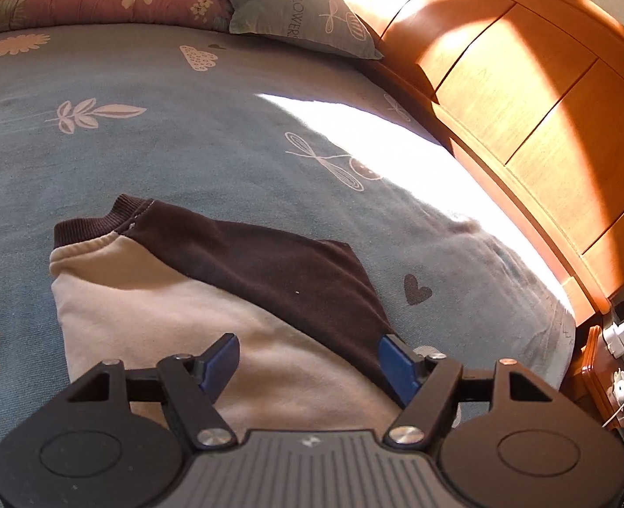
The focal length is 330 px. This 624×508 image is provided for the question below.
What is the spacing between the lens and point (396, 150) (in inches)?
21.53

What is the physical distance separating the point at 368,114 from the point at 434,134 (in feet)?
0.700

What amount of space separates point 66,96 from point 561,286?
89.0 cm

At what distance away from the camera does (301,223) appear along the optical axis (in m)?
0.310

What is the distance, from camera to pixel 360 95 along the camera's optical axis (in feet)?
2.212

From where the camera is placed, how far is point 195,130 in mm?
341

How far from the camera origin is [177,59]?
455mm

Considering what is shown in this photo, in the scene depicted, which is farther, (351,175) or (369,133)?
(369,133)

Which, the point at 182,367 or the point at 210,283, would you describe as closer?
the point at 182,367

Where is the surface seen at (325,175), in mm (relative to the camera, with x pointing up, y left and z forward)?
(96, -17, 392)

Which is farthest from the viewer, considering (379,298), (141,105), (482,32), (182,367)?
(482,32)

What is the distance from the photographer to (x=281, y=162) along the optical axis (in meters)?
0.365

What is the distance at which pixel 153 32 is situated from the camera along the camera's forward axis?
51.9cm

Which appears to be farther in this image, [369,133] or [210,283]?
[369,133]

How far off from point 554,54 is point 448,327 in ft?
2.266

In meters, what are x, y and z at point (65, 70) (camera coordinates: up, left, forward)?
(0.278, 0.366, 0.324)

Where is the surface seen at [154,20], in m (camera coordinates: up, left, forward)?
(0.547, 0.365, 0.553)

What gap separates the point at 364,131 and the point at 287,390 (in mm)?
486

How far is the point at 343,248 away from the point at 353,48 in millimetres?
728

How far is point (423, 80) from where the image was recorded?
0.725m

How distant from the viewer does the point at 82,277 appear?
0.155m

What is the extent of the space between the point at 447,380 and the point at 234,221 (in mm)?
205

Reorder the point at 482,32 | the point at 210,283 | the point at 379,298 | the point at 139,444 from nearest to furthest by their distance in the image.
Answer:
the point at 139,444 < the point at 210,283 < the point at 379,298 < the point at 482,32
